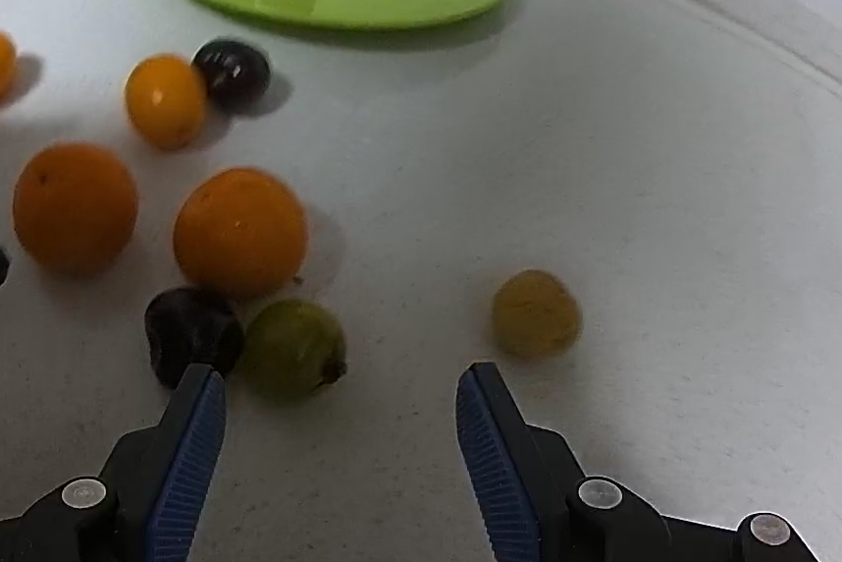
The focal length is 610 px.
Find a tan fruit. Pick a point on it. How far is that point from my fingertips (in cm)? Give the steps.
Where the fingertips would meet: pixel (345, 381), depth ≈ 12.9 cm
Tan fruit: pixel (536, 313), depth ≈ 17.1 cm
Forward = object depth - fingertip depth = 17.1 - 12.9 = 4.2 cm
Right of the fingertips ≈ 5.7 cm
Down from the fingertips ≈ -0.7 cm
Total distance = √(forward² + right² + down²) = √(4.2² + 5.7² + (-0.7)²) = 7.1 cm
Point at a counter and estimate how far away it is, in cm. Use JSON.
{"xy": [676, 228], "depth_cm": 23.1}
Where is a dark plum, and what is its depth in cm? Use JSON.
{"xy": [192, 333], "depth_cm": 15.3}
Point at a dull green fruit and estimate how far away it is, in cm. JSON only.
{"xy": [295, 351], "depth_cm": 15.3}
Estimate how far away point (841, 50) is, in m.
0.347
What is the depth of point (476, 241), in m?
0.213
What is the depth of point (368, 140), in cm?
23.6
